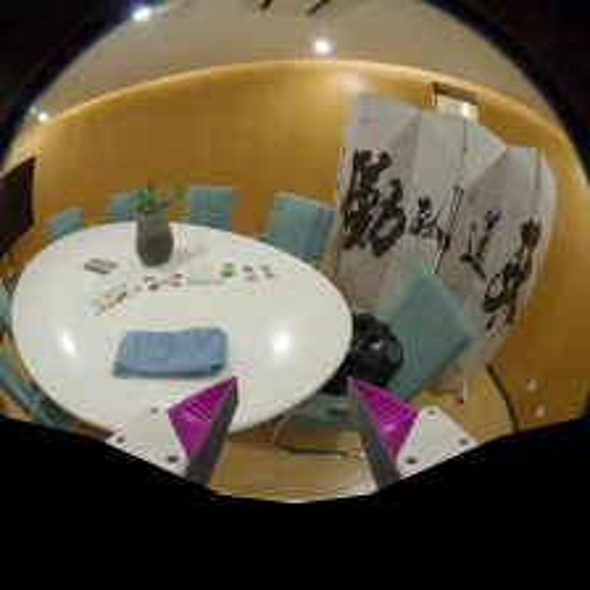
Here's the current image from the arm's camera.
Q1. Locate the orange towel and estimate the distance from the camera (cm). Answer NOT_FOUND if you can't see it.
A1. NOT_FOUND

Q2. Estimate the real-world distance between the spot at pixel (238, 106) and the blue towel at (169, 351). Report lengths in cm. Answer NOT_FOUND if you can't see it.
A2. 308.5 cm

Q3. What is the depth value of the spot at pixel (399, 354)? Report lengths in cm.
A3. 82.4 cm

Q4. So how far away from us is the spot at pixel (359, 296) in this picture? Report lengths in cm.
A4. 190.5 cm

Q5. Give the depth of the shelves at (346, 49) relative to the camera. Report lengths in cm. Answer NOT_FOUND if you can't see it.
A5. NOT_FOUND

